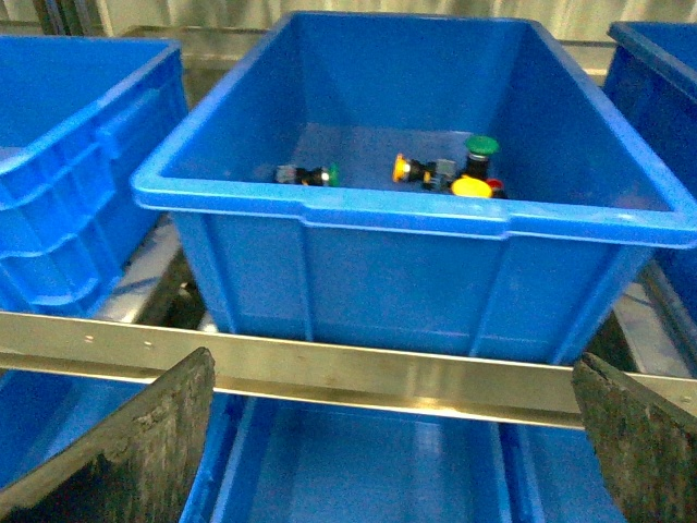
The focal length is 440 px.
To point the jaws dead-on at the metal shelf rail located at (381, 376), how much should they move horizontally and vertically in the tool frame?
Right by 1.8 centimeters and down by 18.0 centimeters.
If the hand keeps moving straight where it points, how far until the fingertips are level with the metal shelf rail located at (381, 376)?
Around 18.0 centimeters.
